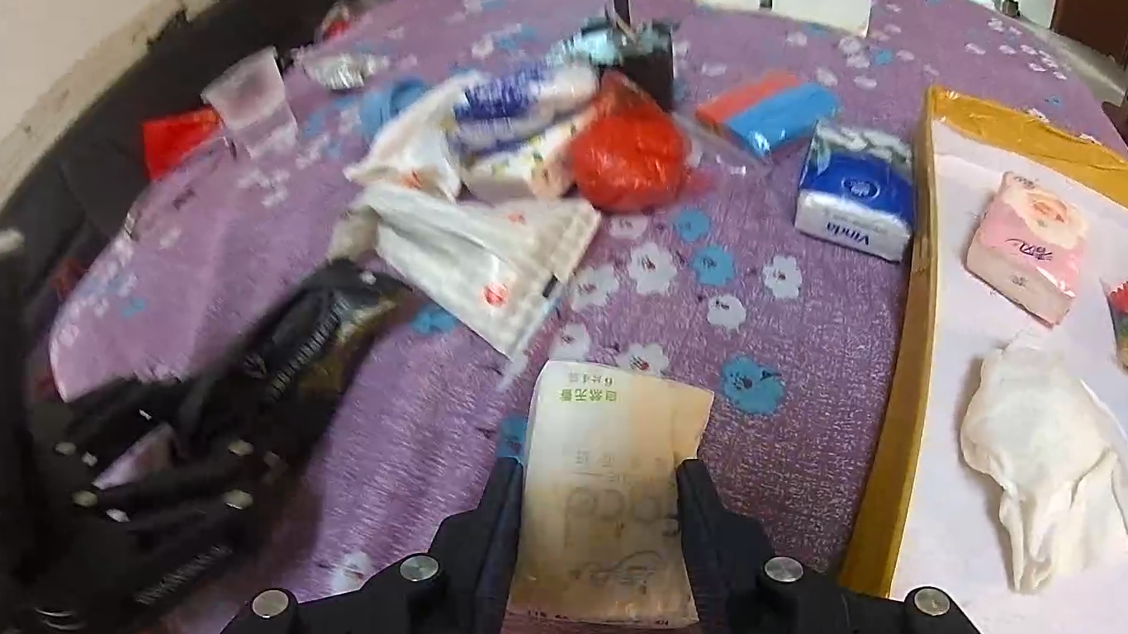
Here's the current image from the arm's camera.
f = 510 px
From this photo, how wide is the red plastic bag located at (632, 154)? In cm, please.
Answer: 5.2 cm
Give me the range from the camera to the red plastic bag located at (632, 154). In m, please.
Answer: 0.215 m
